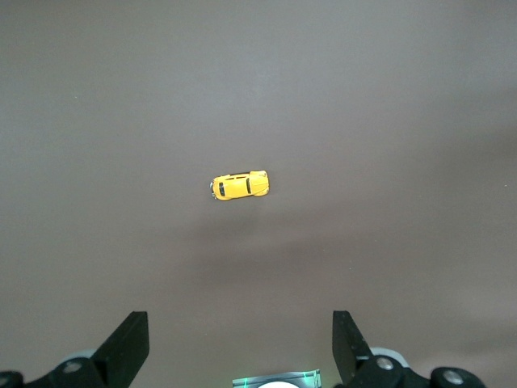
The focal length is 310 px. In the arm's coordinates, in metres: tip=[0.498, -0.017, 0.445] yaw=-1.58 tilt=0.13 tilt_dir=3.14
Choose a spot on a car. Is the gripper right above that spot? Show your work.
Car: at (241, 185)
Going straight down, the gripper lands at: (255, 181)
Gap right in the image ≈ -0.025 m
Gap up in the image ≈ -0.005 m
Image right, in the arm's axes = (cos(yaw), sin(yaw)) = (cos(-1.58), sin(-1.58)) = (-0.009, -1.000)
Image up, in the arm's axes = (-sin(yaw), cos(yaw)) = (1.000, -0.009)
Move = gap right × image right + gap up × image up = -0.025 × (-0.009, -1.000) + (-0.005) × (1.000, -0.009) = (-0.005, 0.025) m
New position = tip + move = (0.498, -0.017) + (-0.005, 0.025) = (0.493, 0.008) m
Distance to move = √((-0.005)² + 0.025²) = 0.025 m
Lined up (within 0.02 m)? 0.025 ≥ 0.02, so no
